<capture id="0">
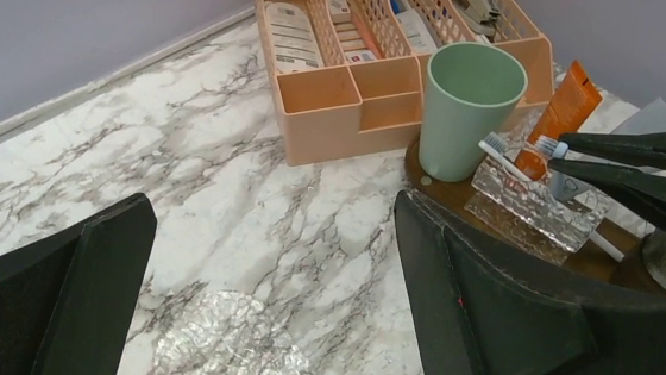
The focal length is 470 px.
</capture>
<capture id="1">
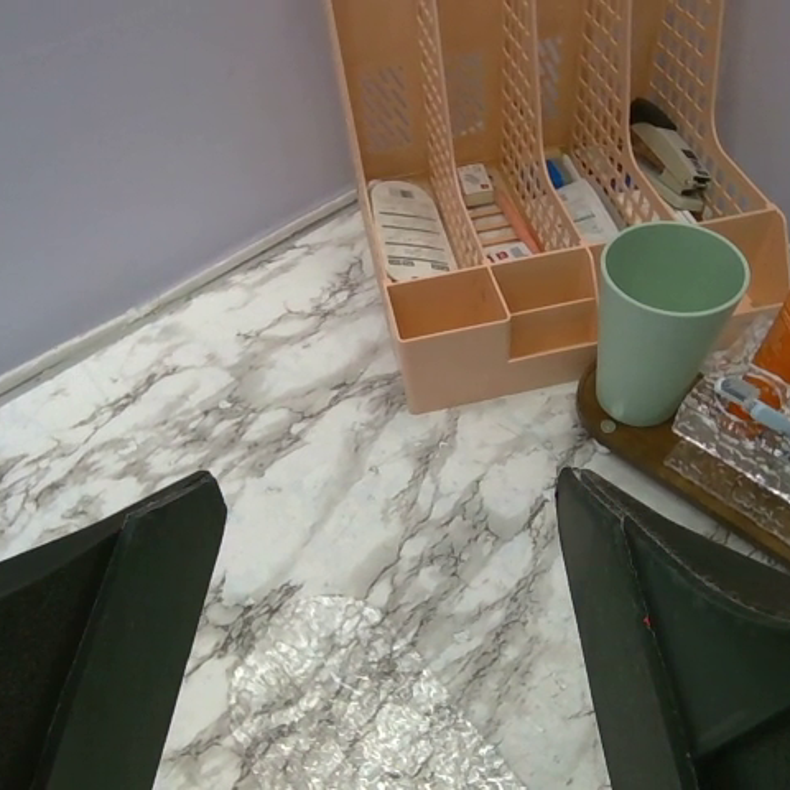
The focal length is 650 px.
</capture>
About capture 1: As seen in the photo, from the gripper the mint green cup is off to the right.
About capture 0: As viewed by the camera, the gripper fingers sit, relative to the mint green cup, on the left.
